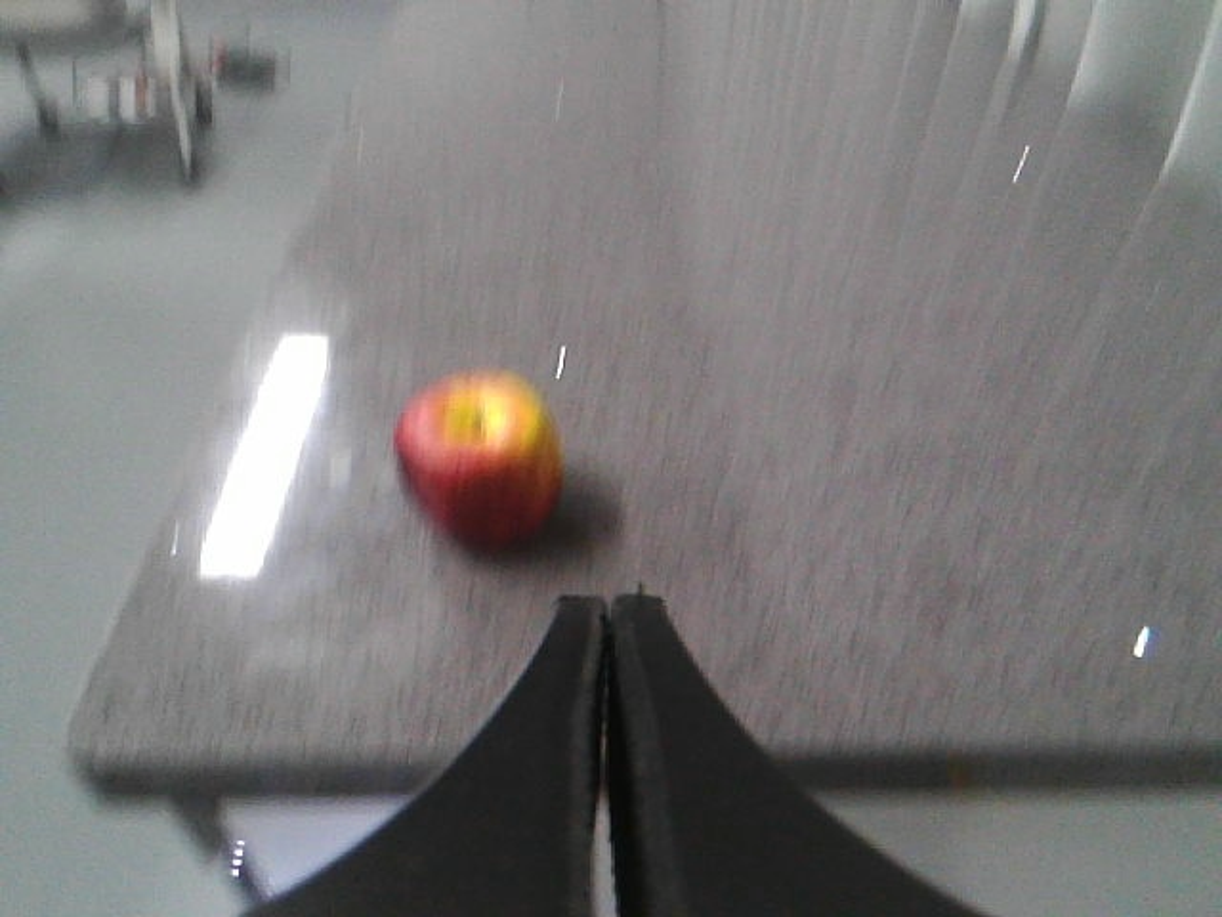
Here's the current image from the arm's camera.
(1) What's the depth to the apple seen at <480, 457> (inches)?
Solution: 15.6in
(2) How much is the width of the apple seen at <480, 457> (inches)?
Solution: 2.7in
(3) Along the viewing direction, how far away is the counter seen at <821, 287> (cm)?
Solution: 59.9cm
